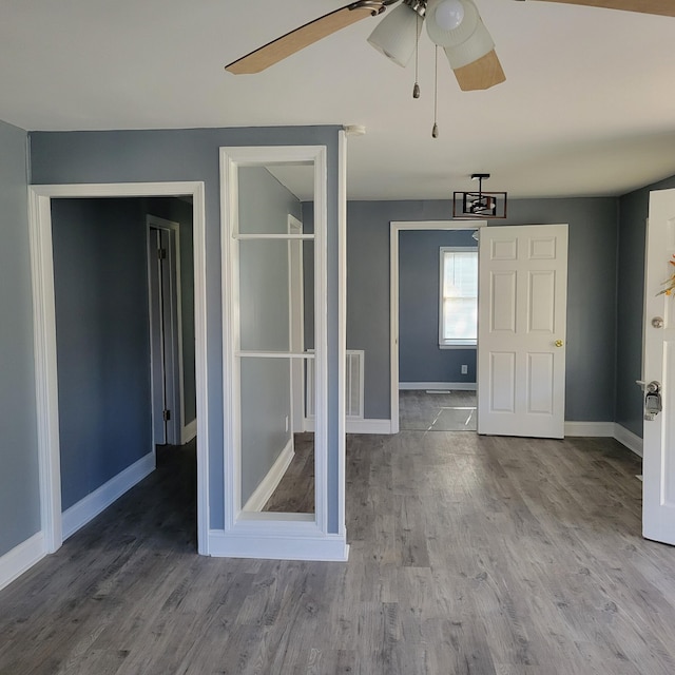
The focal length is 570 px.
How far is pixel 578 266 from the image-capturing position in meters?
5.43

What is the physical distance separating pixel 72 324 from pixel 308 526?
6.02 feet

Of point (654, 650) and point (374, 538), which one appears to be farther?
point (374, 538)

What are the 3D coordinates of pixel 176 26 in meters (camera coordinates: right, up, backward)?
(-0.51, 0.98, -1.79)

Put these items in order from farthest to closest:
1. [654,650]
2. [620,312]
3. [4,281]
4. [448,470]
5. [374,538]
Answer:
[620,312] > [448,470] > [374,538] > [4,281] > [654,650]

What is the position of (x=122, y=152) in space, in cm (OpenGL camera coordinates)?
(-110, 95, -292)

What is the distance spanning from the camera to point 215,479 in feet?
9.90

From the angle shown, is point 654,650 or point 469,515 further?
point 469,515

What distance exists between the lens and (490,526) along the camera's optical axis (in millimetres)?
3428

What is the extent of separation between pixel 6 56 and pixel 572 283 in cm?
487

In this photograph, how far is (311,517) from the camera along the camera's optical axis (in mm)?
3072

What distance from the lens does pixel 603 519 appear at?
353 centimetres

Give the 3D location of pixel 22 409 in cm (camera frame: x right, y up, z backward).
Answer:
(-160, -37, -289)

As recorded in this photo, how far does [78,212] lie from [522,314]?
3845 mm

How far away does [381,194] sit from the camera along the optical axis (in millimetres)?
5137

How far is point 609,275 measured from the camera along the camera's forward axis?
5.41 meters

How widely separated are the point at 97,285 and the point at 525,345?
3.74 meters

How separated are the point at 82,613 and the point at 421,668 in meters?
1.49

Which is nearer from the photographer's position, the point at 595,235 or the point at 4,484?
the point at 4,484

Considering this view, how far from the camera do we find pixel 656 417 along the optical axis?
316 cm

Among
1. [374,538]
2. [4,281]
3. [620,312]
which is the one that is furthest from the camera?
[620,312]

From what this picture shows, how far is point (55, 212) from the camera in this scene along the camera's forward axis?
3.22 metres

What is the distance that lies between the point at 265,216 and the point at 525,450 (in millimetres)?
3019
